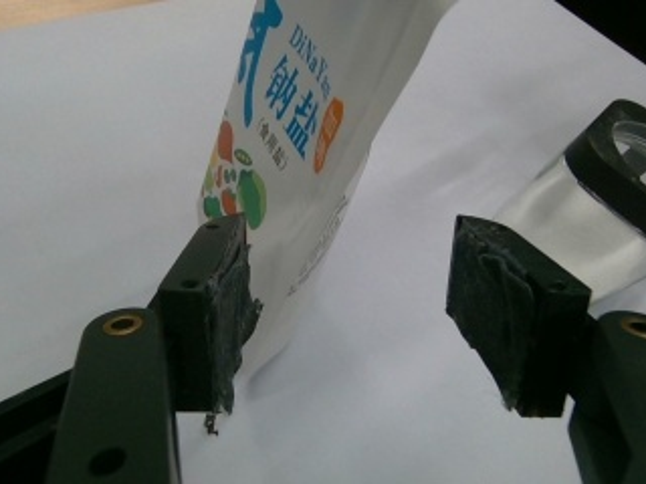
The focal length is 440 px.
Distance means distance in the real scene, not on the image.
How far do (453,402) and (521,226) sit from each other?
0.344 ft

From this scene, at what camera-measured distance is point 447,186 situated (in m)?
0.283

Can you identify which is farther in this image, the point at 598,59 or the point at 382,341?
the point at 598,59

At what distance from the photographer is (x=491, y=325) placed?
0.088 metres

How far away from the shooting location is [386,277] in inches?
9.02

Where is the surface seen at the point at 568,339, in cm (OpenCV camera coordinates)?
(4.1, 1.7, 7.5)

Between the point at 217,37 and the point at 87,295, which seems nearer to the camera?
the point at 87,295

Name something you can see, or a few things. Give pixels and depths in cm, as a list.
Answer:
- pouch (303, 152): 12.6 cm
- jar (624, 202): 19.8 cm

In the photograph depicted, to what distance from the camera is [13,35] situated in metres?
0.248

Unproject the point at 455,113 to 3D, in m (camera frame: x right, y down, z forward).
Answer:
(0.099, -0.096, 0.331)

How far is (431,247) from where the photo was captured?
250 mm

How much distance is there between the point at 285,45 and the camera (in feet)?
0.406

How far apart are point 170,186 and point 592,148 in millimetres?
200

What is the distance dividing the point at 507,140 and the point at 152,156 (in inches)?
9.94

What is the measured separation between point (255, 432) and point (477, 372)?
0.364 feet

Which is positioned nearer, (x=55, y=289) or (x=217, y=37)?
(x=55, y=289)

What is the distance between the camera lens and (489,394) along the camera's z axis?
0.209 m

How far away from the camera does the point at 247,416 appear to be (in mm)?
171
